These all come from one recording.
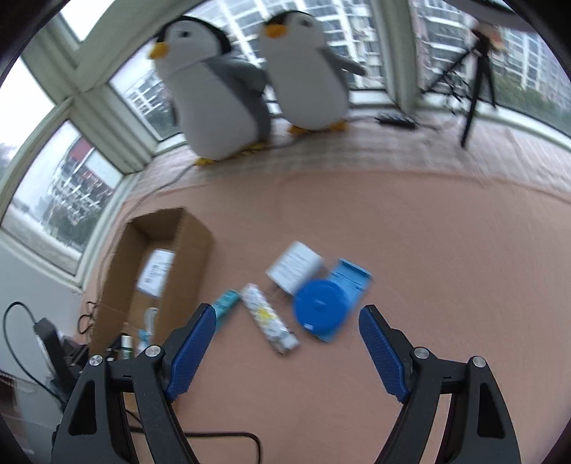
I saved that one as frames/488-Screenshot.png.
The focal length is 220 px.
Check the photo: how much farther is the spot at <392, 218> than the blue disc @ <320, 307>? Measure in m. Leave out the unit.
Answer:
0.033
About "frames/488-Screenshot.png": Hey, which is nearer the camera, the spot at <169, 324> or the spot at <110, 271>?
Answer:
spot at <169, 324>
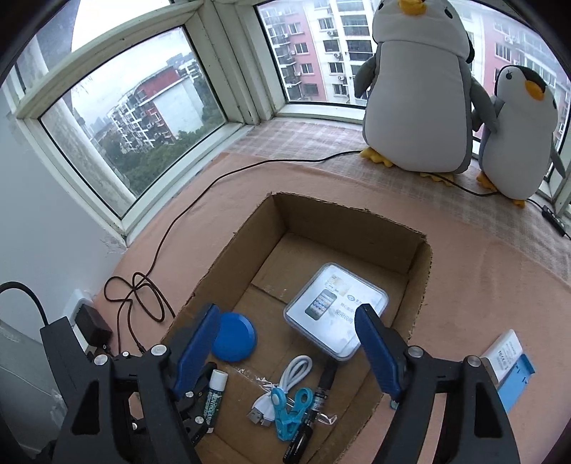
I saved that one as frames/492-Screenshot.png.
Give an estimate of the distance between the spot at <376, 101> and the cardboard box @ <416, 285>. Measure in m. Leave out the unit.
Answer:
0.248
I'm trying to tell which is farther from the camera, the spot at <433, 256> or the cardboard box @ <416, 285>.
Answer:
spot at <433, 256>
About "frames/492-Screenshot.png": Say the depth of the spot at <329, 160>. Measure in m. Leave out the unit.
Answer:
0.339
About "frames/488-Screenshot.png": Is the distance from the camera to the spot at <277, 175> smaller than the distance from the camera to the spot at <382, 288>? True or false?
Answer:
false
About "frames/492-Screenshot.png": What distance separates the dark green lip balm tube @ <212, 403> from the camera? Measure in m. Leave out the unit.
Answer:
0.162
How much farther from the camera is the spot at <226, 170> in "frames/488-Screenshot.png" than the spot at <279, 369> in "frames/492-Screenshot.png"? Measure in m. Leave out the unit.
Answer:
0.185
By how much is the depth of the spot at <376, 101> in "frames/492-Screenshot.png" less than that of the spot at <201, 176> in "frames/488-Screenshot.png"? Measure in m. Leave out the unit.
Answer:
0.154
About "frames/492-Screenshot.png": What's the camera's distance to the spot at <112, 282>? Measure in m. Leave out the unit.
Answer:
0.317
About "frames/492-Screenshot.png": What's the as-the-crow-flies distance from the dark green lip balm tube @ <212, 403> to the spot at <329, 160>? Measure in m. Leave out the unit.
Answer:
0.368
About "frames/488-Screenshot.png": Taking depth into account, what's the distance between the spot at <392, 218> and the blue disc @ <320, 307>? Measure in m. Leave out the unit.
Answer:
0.128
